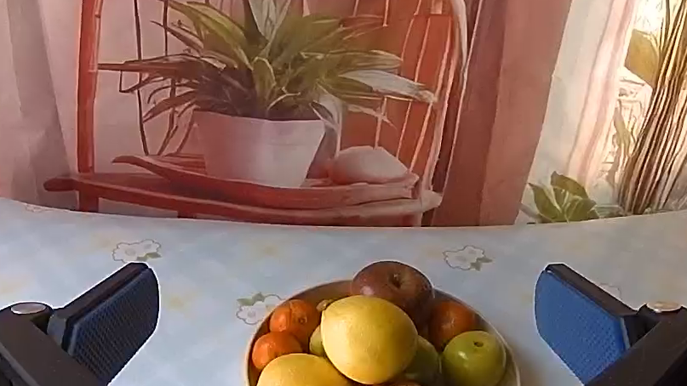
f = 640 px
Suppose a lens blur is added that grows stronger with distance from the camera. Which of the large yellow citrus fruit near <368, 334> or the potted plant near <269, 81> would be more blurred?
the potted plant
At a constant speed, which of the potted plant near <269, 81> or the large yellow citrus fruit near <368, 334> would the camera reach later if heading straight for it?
the potted plant
